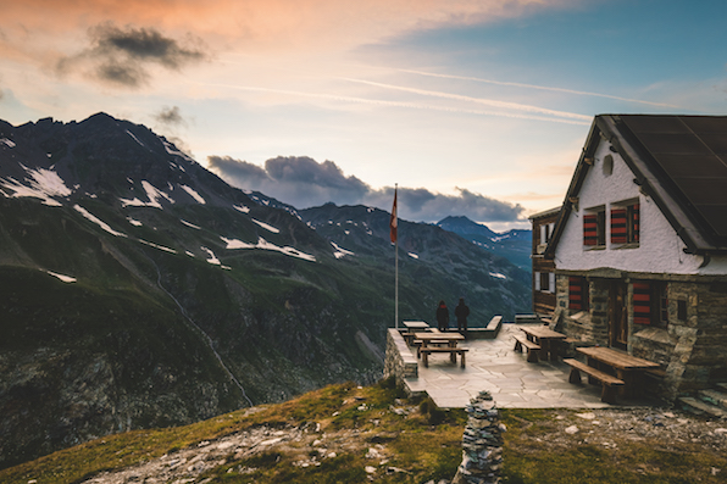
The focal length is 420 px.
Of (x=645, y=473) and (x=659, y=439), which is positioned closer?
(x=645, y=473)

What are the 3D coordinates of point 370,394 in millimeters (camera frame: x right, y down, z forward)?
(232, 5583, 15199)

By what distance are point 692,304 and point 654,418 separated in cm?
363

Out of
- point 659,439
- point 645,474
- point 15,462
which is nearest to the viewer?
point 645,474

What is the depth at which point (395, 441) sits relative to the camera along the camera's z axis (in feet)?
32.9

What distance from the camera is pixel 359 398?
1486cm

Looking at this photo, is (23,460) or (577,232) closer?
(577,232)

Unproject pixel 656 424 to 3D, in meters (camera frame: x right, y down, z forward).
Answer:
(7.19, 4.51, 10.39)

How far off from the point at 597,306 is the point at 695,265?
558 centimetres

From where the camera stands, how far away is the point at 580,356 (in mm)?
17617

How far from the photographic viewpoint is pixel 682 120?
55.2 feet

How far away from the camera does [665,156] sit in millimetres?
14719

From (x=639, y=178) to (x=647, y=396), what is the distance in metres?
6.99

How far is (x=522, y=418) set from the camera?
10984 millimetres

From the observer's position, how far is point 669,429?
9.98m

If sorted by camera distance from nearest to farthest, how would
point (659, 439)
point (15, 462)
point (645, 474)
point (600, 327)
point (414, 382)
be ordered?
point (645, 474), point (659, 439), point (414, 382), point (600, 327), point (15, 462)

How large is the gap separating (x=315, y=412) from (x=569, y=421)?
789cm

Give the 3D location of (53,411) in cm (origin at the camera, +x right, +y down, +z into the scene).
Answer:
(-5895, 3232, 7787)

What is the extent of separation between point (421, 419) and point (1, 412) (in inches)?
3800

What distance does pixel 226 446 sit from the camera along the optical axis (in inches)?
492

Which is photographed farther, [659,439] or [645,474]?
[659,439]

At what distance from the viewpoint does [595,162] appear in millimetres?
18337

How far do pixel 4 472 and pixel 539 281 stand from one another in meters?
45.8
